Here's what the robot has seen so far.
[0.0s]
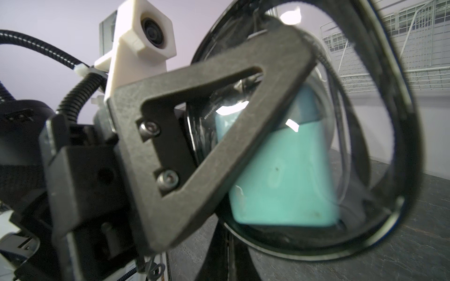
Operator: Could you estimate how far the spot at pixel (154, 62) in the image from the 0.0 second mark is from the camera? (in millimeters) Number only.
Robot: 101
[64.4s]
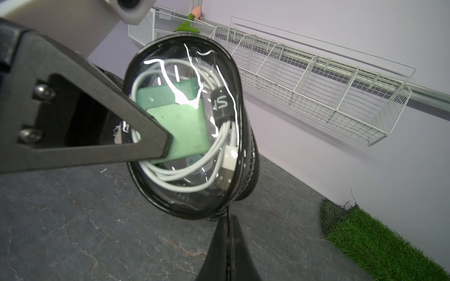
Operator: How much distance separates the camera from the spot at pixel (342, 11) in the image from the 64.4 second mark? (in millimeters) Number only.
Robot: 414
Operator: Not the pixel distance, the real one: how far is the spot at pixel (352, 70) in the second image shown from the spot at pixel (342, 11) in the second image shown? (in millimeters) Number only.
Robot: 146
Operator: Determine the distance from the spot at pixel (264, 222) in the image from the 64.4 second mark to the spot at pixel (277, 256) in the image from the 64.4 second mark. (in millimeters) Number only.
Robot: 80
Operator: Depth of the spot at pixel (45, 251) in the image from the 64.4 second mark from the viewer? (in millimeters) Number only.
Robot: 293
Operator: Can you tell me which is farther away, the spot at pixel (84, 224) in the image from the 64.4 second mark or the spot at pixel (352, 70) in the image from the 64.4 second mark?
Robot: spot at pixel (352, 70) in the image from the 64.4 second mark
